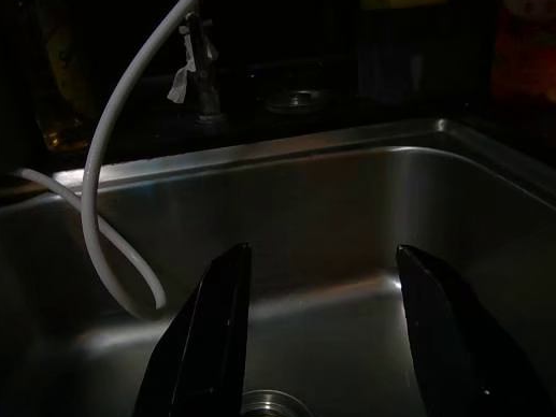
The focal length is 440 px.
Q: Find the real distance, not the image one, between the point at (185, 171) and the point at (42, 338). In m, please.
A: Looks like 0.232 m.
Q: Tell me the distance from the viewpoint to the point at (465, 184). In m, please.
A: It's about 0.427 m away.
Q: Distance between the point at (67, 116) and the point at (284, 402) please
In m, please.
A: I'd say 0.365 m.
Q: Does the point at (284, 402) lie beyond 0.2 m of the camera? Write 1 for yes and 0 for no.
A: 1
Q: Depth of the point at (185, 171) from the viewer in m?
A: Estimated at 0.462 m.
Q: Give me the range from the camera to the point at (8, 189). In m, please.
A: That's 0.448 m.
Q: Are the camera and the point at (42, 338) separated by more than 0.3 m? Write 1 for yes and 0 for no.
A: 1
